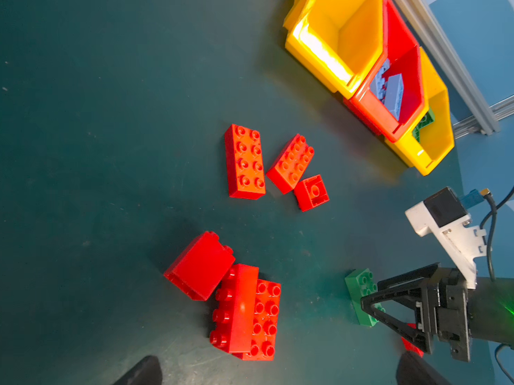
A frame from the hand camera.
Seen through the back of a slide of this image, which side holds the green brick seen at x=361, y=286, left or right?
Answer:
left
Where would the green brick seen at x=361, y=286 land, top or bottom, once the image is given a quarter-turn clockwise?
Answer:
bottom
